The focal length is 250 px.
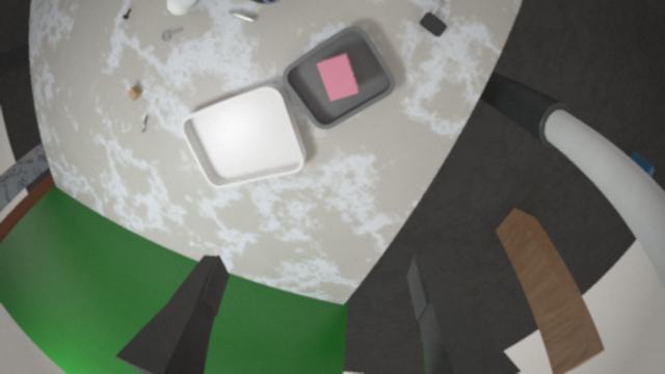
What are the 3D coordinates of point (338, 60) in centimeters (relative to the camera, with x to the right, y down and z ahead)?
(0.7, -15.8, 28.7)

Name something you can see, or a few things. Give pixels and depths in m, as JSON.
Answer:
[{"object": "tray", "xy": [364, 71], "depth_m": 0.330}, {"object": "plug", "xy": [242, 16], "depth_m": 0.284}, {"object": "block", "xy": [338, 76], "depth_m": 0.299}, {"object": "key", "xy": [168, 34], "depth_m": 0.299}, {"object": "charger", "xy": [433, 23], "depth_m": 0.268}]

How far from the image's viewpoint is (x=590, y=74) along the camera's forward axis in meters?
0.797

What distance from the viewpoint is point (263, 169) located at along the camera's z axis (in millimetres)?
438

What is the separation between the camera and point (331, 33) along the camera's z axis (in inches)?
11.99

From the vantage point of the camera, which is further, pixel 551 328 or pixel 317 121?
pixel 551 328

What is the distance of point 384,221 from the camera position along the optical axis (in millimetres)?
489

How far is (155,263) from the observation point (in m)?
0.567

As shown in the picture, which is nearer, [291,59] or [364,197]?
[291,59]

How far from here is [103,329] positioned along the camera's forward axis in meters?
0.356

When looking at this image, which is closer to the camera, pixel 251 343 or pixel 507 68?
pixel 251 343

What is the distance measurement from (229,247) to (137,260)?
0.307 metres

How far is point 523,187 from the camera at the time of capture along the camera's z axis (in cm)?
128.2

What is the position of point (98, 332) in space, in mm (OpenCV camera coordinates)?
(-568, 354, 342)

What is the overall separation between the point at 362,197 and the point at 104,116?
606 millimetres

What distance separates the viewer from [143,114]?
387 millimetres

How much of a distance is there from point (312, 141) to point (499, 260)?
6.578 ft

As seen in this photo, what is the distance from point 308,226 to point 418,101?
1.058ft
